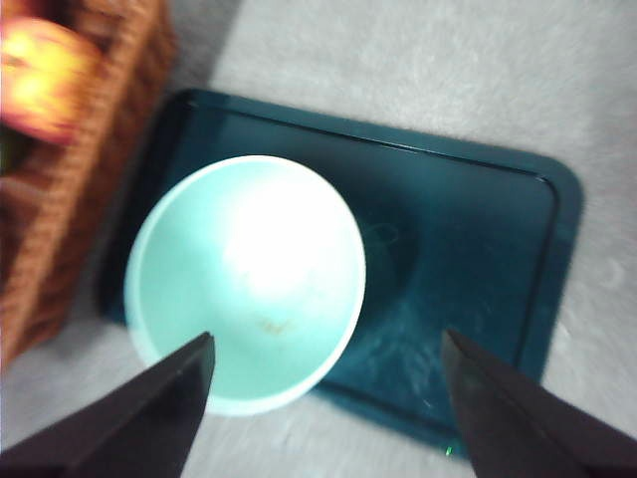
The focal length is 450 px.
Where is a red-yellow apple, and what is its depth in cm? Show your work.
Pixel: (50, 64)
Edges: (20, 130), (57, 25)
Span in pixels = √((57 − 20)² + (130 − 25)²) = 111 px
Actual span ≈ 6.5 cm
Depth = focal length × actual span / span in pixels = 450 × 6.5 / 111 = 26.4 cm
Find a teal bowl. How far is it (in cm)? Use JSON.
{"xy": [249, 254], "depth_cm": 27.4}
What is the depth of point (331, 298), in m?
0.251
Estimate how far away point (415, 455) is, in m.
0.238
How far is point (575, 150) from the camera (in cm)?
24.6
